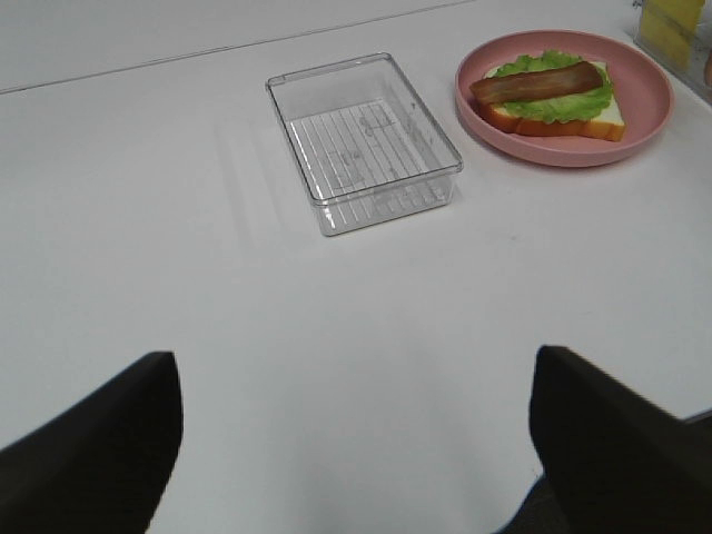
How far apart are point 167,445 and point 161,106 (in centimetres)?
56.4

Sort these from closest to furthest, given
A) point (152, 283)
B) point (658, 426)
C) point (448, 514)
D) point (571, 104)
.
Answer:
1. point (658, 426)
2. point (448, 514)
3. point (152, 283)
4. point (571, 104)

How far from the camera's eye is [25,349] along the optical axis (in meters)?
0.416

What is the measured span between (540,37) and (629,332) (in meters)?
0.366

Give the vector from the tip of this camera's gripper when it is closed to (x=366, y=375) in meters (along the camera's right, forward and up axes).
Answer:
(0.009, 0.269, -0.063)

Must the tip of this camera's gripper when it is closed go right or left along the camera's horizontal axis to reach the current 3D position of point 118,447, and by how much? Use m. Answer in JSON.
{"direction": "left", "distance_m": 0.039}

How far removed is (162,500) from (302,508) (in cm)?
8.7

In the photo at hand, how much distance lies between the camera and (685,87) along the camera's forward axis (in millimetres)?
593

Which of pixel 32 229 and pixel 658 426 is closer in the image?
pixel 658 426

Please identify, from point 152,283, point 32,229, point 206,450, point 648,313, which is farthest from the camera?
point 32,229

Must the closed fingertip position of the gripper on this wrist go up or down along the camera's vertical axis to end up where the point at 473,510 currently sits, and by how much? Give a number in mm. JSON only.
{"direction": "down", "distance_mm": 128}

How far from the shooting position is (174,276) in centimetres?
45.6

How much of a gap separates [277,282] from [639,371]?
10.76 inches

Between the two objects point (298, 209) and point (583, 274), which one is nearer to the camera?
point (583, 274)

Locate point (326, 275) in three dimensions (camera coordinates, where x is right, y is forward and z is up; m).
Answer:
(-0.023, 0.450, -0.027)

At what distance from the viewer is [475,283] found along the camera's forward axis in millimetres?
438

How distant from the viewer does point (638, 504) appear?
0.267ft

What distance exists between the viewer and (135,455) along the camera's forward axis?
0.320 ft

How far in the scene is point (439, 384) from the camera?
0.383 meters

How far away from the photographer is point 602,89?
1.792 ft

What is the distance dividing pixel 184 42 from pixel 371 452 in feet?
1.848

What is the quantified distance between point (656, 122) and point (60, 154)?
58.6 cm

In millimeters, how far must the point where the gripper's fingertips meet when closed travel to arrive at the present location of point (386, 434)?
259

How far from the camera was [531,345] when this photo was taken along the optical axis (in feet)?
1.311

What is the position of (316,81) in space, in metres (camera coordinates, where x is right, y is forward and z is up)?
(-0.039, 0.566, 0.166)

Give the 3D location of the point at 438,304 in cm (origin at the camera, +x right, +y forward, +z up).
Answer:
(6.6, 42.6, -4.8)

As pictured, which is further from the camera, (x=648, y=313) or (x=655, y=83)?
(x=655, y=83)
